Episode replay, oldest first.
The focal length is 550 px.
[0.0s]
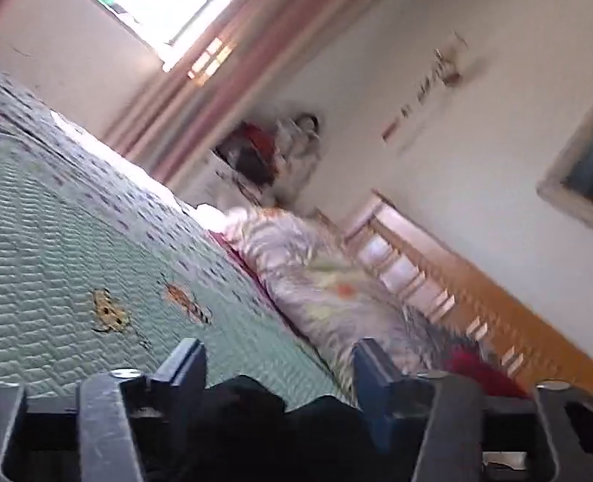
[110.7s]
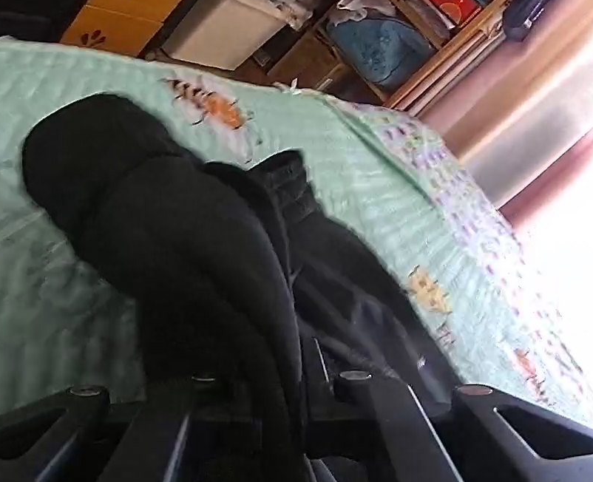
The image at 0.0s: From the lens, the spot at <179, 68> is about two hundred sixty-one centimetres away.
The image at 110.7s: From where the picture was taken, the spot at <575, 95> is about two hundred fifteen centimetres away.
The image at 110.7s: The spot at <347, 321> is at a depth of forty centimetres.
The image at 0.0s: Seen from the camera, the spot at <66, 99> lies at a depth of two hundred forty-seven centimetres.
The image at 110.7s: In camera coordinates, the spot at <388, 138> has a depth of one hundred nine centimetres.
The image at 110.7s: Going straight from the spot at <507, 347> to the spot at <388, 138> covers forty-nine centimetres.
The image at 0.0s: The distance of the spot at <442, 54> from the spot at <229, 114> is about one hundred eleven centimetres.
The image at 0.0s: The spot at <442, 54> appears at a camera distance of two hundred fifty-four centimetres.
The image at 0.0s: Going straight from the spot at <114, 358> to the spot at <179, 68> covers two hundred twenty-one centimetres.
